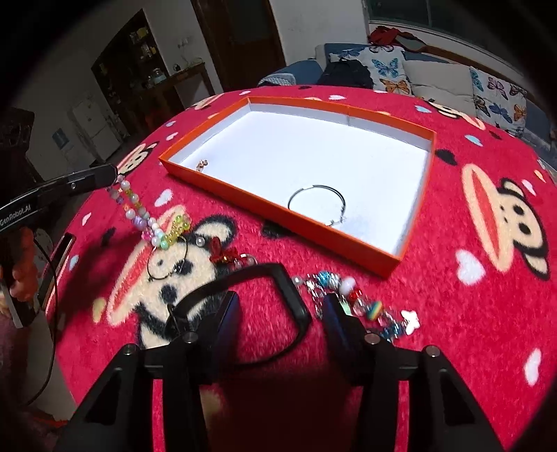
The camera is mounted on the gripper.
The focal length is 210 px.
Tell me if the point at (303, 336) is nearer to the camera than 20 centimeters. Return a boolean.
true
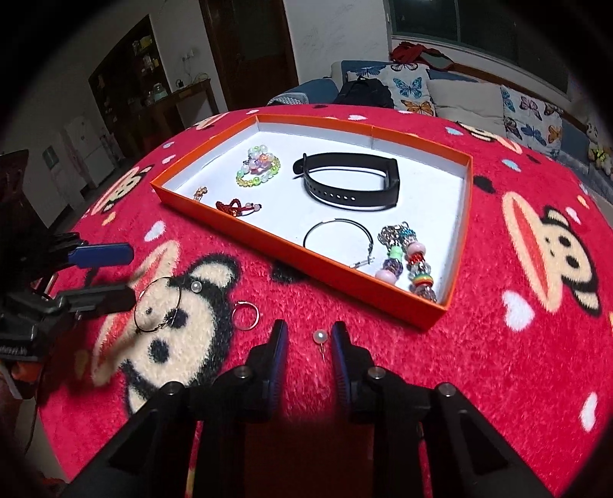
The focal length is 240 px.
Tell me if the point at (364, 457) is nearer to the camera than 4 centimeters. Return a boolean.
false
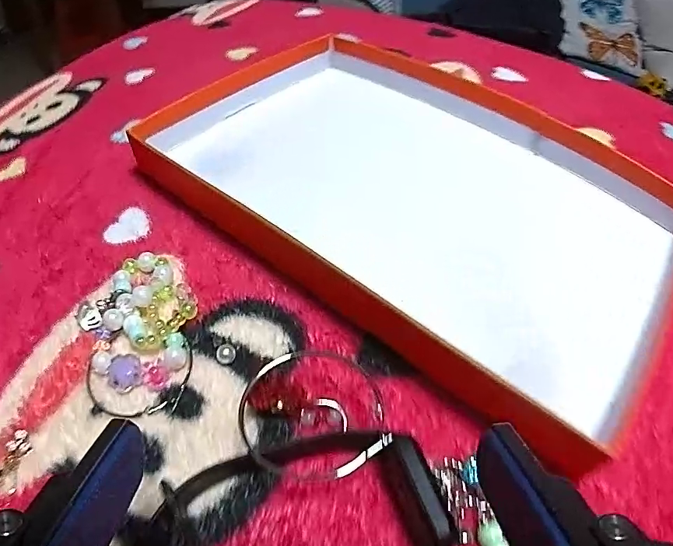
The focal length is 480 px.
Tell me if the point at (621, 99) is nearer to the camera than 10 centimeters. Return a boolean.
false
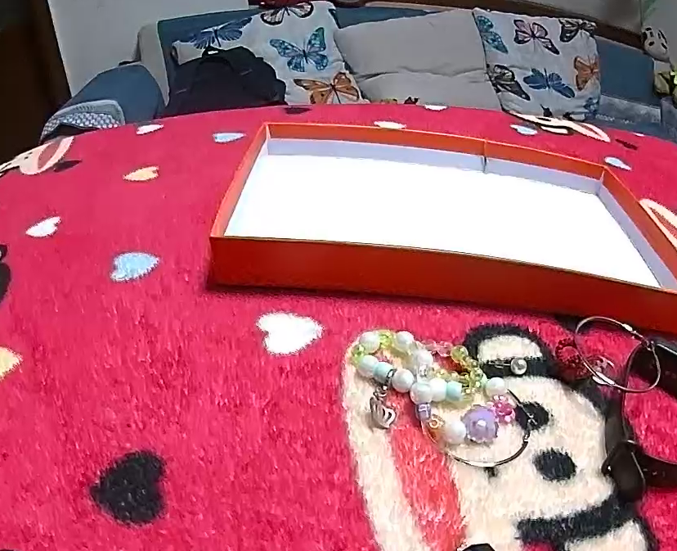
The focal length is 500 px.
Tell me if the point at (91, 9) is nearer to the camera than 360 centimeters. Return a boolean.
true
